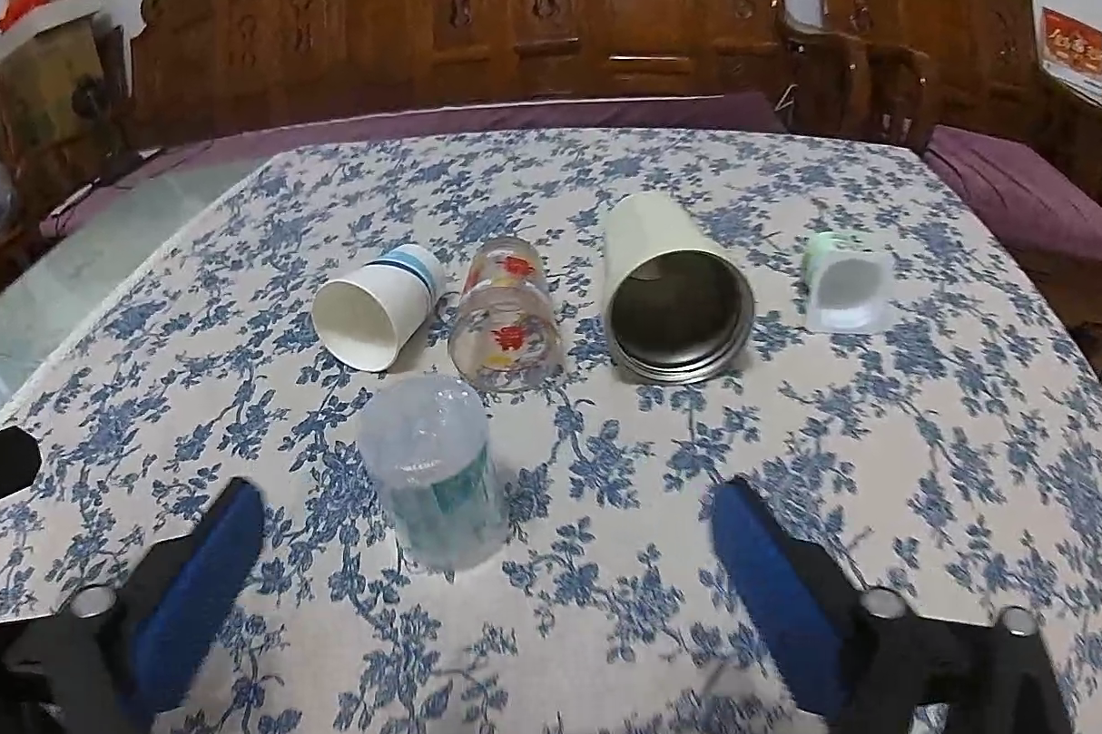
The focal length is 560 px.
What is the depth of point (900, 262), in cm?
39.8
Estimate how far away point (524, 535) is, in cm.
26.5
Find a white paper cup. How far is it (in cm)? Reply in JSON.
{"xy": [367, 310], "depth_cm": 36.3}
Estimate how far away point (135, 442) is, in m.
0.351
